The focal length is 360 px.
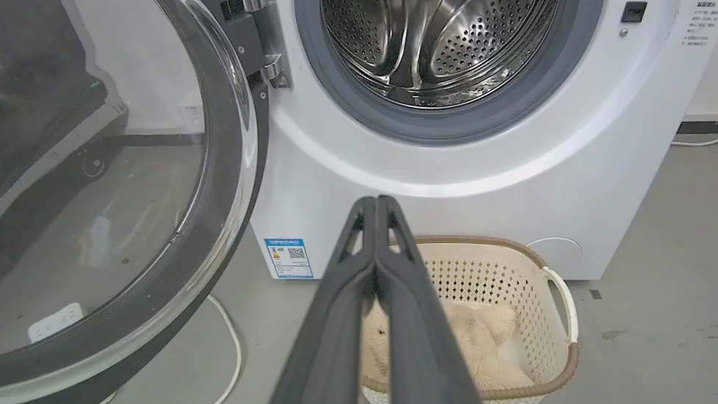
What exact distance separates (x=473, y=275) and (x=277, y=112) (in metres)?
0.403

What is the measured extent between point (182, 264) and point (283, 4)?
295mm

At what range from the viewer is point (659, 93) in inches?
15.26

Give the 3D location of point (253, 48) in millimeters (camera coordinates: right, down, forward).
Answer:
(-112, -163, 384)

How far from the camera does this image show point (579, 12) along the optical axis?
361 mm

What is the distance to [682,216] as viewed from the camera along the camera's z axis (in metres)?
0.742

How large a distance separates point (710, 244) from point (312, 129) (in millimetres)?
835

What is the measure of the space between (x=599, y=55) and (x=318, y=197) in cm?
41.4

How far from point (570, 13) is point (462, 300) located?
0.459 meters

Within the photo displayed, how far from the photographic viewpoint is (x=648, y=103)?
0.397 m

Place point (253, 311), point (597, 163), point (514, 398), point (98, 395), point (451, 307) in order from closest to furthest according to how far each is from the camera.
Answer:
point (98, 395), point (514, 398), point (597, 163), point (451, 307), point (253, 311)

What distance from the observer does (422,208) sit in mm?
547

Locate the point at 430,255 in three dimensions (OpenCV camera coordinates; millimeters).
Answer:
(116, 87, 585)

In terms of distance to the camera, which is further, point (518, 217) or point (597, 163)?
point (518, 217)

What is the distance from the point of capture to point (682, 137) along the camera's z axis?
945 mm

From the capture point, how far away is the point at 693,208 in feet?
2.472

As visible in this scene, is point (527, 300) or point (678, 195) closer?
point (527, 300)

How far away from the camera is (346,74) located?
456 millimetres

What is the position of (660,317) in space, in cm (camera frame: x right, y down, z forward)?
(52.6, 20.3, 58.6)

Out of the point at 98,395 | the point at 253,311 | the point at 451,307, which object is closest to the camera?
the point at 98,395

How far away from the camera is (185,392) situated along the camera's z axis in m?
0.596

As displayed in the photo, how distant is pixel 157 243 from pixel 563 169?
49.2 centimetres
